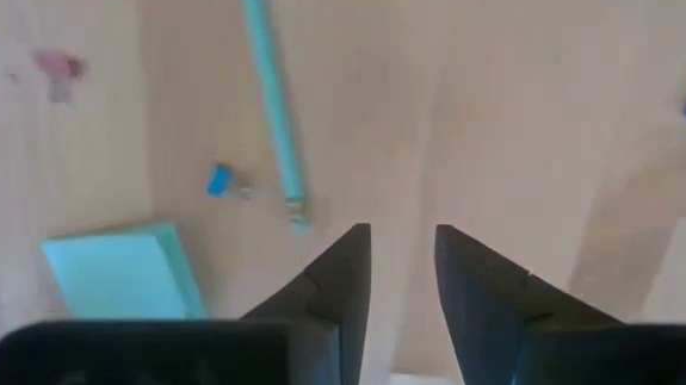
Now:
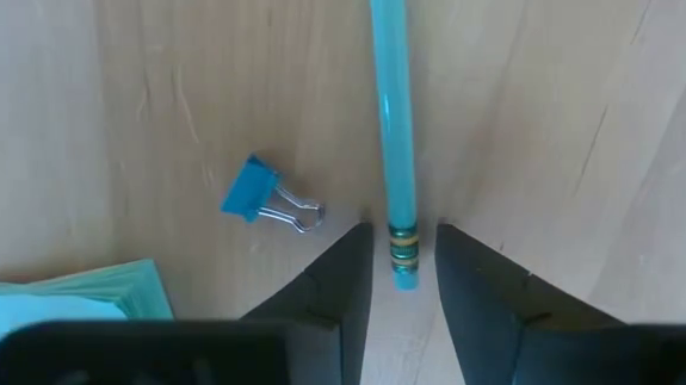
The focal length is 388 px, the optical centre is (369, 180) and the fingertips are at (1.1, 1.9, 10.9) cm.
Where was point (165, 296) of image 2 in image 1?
[180, 239]
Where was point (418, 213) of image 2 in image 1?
[303, 190]
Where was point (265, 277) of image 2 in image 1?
[231, 225]
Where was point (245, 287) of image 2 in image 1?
[222, 230]
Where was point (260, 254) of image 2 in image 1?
[227, 213]
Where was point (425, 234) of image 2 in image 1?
[311, 202]
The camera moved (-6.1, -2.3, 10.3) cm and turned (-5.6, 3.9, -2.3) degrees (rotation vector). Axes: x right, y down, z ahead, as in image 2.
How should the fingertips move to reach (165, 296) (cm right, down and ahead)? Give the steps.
In image 1: (180, 239)
Lens distortion: small
Corrected for the turn = (180, 239) rotated by (5.6, -3.9, 2.3) degrees = (147, 194)
Shift in y = 194 - 296 = -102 px
Pixels from centre = 194 - 180 = 14 px
Depth = (focal length * move down - pixels from centre * move ahead) / shift = (388 * (-2.3) - 14 * 10.3) / (-102) = (-892.4 - 144.2) / (-102) = -1036.6 / (-102) = 10.2 cm
Right of the camera = (x - centre x) * depth / focal length = (165 - 369) * 10.2 / 388 = -5.4 cm
Down from the camera = (y - centre y) * depth / focal length = (296 - 180) * 10.2 / 388 = 3.0 cm
From the fingertips = (right, down, depth) - fingertips = (-5.4, 3.0, 10.2) - (1.1, 1.9, 10.9) = (-6.5, 1.1, -0.7) cm
Would the fingertips close on that exact spot? no
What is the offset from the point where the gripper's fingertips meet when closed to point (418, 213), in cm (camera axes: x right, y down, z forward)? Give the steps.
In image 1: (303, 190)
Lens distortion: small
Corrected for the turn = (303, 190) rotated by (5.6, -3.9, 2.3) degrees = (276, 149)
Shift in x = 276 - 418 = -142 px
Pixels from centre = 276 - 369 = -93 px
Depth = (focal length * move right - pixels from centre * move ahead) / shift = (388 * (-6.1) - (-93) * 10.3) / (-142) = (-2366.8 - (-957.9)) / (-142) = -1408.9 / (-142) = 9.9 cm
Right of the camera = (x - centre x) * depth / focal length = (418 - 369) * 9.9 / 388 = 1.3 cm
Down from the camera = (y - centre y) * depth / focal length = (213 - 180) * 9.9 / 388 = 0.8 cm
From the fingertips = (right, down, depth) - fingertips = (1.3, 0.8, 9.9) - (1.1, 1.9, 10.9) = (0.2, -1.1, -1.0) cm
Would the fingertips close on that exact spot? maybe
